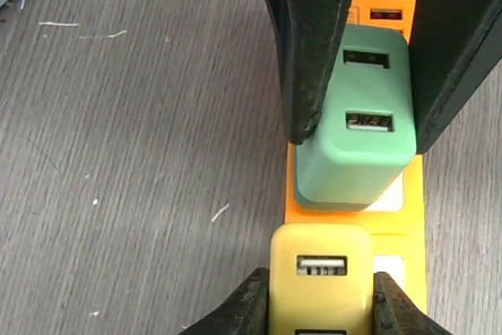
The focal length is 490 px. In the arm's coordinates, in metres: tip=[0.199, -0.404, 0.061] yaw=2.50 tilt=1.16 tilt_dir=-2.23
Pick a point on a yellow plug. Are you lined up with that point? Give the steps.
Yellow plug: at (319, 307)
Going straight down, the gripper lands at: (317, 282)
Gap right in the picture ≈ 0.001 m
Gap up in the picture ≈ -0.011 m
Picture right, in the arm's axes = (cos(yaw), sin(yaw)) = (cos(2.50), sin(2.50)) = (-0.801, 0.598)
Picture up, in the arm's axes = (-sin(yaw), cos(yaw)) = (-0.598, -0.801)
Move = gap right * picture right + gap up * picture up = 0.001 * (-0.801, 0.598) + (-0.011) * (-0.598, -0.801) = (0.006, 0.009) m
Target = tip + move = (0.199, -0.404) + (0.006, 0.009) = (0.205, -0.395) m
Length of the move = sqrt(0.006^2 + 0.009^2) = 0.011 m
Lined up (within 0.02 m)? 0.011 < 0.02, so yes
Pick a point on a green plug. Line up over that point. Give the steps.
Green plug: at (355, 119)
Going straight down, the gripper lands at: (317, 282)
Gap right in the picture ≈ 0.009 m
Gap up in the picture ≈ 0.036 m
Picture right, in the arm's axes = (cos(yaw), sin(yaw)) = (cos(2.50), sin(2.50)) = (-0.801, 0.598)
Picture up, in the arm's axes = (-sin(yaw), cos(yaw)) = (-0.598, -0.801)
Move = gap right * picture right + gap up * picture up = 0.009 * (-0.801, 0.598) + 0.036 * (-0.598, -0.801) = (-0.029, -0.023) m
Target = tip + move = (0.199, -0.404) + (-0.029, -0.023) = (0.170, -0.427) m
Length of the move = sqrt((-0.029)^2 + (-0.023)^2) = 0.037 m
Lined up before moving (within 0.02 m)? 0.037 >= 0.02, so no
